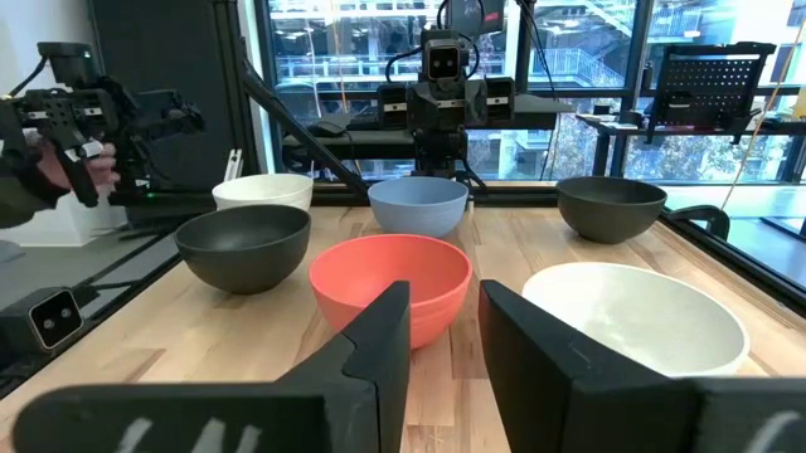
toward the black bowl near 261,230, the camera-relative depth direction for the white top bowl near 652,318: farther
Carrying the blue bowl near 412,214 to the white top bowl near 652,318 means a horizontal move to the right in the frame.
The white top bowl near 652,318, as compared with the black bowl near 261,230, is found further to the right in the image.
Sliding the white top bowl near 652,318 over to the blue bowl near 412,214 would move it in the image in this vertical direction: up.
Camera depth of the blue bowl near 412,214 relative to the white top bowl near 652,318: farther.
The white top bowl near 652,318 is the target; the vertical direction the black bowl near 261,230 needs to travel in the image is down.
